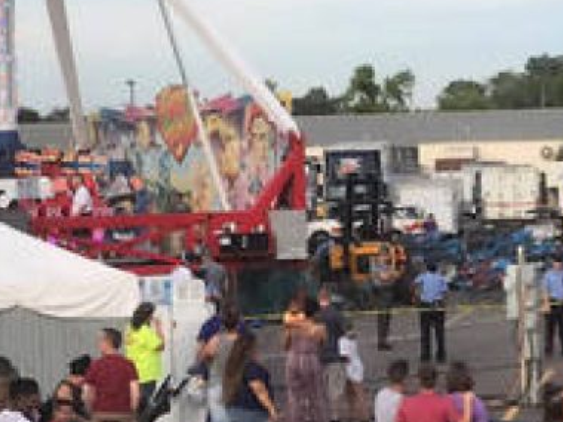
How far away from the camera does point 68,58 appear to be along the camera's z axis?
44.4 m

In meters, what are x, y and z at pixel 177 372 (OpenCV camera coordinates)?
(-1.21, 1.88, 17.16)

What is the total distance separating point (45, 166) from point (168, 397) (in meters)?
29.1

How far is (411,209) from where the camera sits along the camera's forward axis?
42.2 m

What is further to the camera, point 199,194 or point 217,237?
point 199,194

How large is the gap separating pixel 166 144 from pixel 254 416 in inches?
1524

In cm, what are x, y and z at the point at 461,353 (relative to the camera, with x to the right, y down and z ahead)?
(278, 220, 2235)

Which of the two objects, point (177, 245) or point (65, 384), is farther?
point (177, 245)

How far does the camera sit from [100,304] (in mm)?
16503

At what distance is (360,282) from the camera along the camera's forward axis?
99.4 feet

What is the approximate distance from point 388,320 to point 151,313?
9680 mm

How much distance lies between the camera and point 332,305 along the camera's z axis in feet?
57.0

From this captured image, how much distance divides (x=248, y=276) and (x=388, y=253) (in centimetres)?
305

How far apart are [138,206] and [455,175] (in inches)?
482

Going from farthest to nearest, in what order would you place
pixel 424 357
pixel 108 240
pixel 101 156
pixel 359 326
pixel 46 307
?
pixel 101 156 > pixel 108 240 > pixel 359 326 > pixel 424 357 > pixel 46 307

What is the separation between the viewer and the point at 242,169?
4857cm

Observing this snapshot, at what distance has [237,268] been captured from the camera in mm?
29516

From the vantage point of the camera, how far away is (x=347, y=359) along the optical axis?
16594mm

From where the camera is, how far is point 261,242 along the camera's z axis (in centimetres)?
3048

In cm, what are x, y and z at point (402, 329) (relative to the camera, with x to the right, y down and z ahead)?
(216, 213, 2600)

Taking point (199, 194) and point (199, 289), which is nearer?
point (199, 289)

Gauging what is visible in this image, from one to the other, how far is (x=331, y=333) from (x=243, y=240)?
1379cm

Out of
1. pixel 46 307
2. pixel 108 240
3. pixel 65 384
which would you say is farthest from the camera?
pixel 108 240
